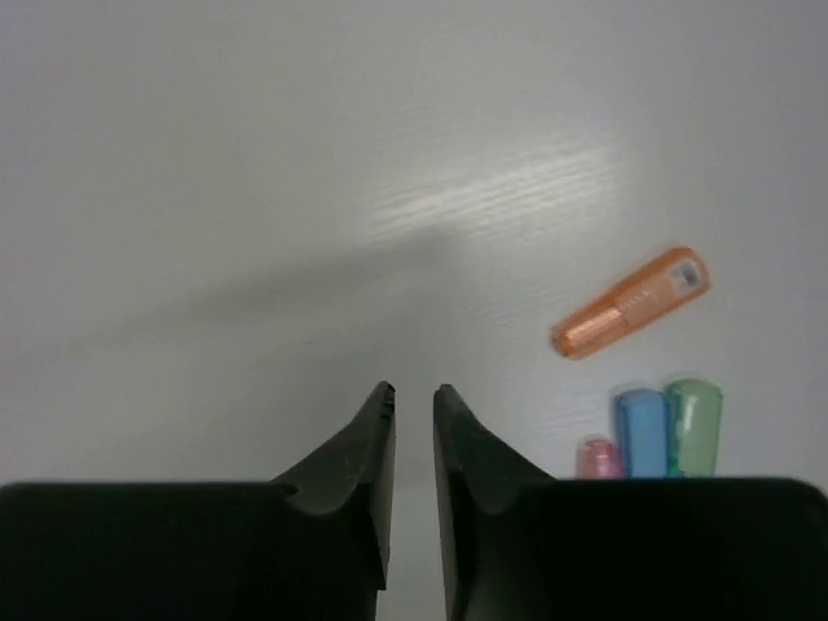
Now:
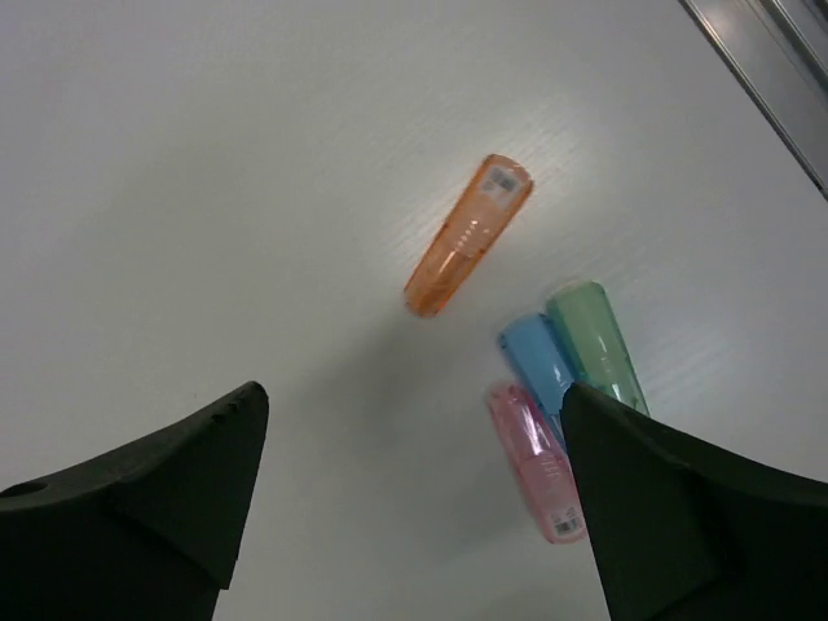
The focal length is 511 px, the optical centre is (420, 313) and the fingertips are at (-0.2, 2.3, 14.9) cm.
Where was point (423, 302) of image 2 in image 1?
[573, 347]
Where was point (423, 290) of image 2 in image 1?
[580, 336]
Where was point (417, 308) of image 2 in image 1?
[563, 348]
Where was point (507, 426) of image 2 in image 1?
[587, 471]
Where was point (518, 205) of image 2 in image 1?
[689, 297]
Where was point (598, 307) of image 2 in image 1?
[712, 408]
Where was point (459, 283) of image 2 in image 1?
[611, 341]
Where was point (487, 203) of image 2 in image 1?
[667, 287]
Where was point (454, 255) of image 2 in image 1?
[618, 316]
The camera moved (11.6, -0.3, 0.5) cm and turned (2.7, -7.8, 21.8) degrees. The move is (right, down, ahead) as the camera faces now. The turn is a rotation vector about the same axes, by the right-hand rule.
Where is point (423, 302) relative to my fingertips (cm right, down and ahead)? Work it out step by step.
Match in image 1: (573, 347)
Lens distortion: small
With the camera's turn undone = (573, 347) rotated by (-2.7, 7.8, -21.8) degrees = (658, 297)
Shift in x = 658 − 423 = 235 px
Pixels from centre = 658 − 420 = 238 px
Depth = (focal length × move right − pixels from centre × move ahead) / shift = (511 × 11.6 − 238 × 0.5) / 235 = (5927.6 − 119) / 235 = 5808.6 / 235 = 24.7 cm
Right of the camera = (x − centre x) × depth / focal length = (423 − 420) × 24.7 / 511 = 0.1 cm
Down from the camera = (y − centre y) × depth / focal length = (302 − 313) × 24.7 / 511 = -0.5 cm
From the fingertips = (right, down, depth) − fingertips = (0.1, -0.5, 24.7) − (-0.2, 2.3, 14.9) = (0.3, -2.8, 9.8) cm
Between the fingers? no
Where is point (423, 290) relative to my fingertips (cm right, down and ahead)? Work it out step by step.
Match in image 1: (580, 336)
Lens distortion: small
With the camera's turn undone = (580, 336) rotated by (-2.7, 7.8, -21.8) degrees = (660, 283)
Shift in x = 660 − 423 = 237 px
Pixels from centre = 660 − 420 = 240 px
Depth = (focal length × move right − pixels from centre × move ahead) / shift = (511 × 11.6 − 240 × 0.5) / 237 = (5927.6 − 120) / 237 = 5807.6 / 237 = 24.5 cm
Right of the camera = (x − centre x) × depth / focal length = (423 − 420) × 24.5 / 511 = 0.1 cm
Down from the camera = (y − centre y) × depth / focal length = (290 − 313) × 24.5 / 511 = -1.1 cm
From the fingertips = (right, down, depth) − fingertips = (0.1, -1.1, 24.5) − (-0.2, 2.3, 14.9) = (0.3, -3.4, 9.6) cm
Between the fingers? no
